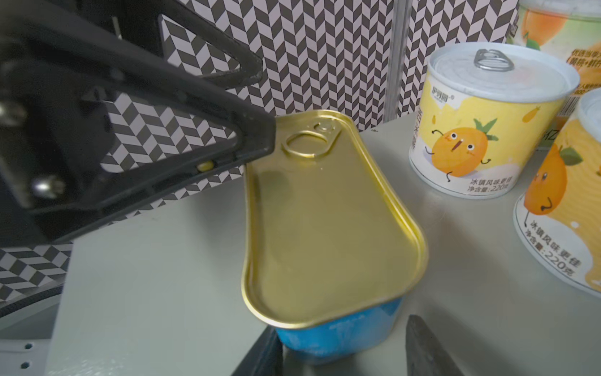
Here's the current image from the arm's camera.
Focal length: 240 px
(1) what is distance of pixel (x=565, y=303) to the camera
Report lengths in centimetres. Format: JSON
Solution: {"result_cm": 9.1}
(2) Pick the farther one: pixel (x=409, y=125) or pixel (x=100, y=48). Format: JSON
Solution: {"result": "pixel (x=409, y=125)"}
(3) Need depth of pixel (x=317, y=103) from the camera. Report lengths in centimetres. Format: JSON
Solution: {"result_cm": 65.9}
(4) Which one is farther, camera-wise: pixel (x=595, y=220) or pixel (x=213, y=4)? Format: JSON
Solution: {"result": "pixel (x=213, y=4)"}
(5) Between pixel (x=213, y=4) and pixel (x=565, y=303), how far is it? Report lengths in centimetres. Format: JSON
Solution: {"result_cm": 57.5}
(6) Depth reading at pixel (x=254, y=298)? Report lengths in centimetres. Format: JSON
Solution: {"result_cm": 6.8}
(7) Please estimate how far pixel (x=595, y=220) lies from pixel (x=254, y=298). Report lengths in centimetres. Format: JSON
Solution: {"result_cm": 13.4}
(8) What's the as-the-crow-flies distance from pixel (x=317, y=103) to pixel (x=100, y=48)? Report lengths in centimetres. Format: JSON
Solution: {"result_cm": 62.1}
